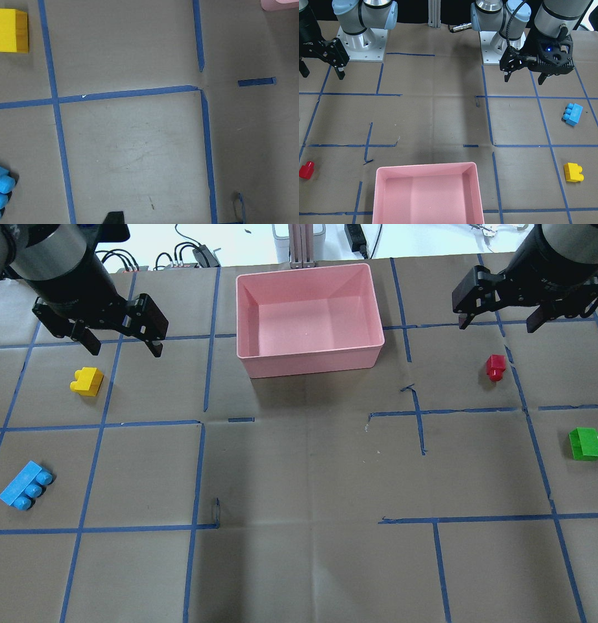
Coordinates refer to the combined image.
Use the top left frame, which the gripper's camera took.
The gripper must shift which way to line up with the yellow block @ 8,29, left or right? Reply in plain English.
To bring the tool in line with the yellow block @ 8,29, nudge it left.
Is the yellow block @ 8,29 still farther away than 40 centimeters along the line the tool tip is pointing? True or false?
false
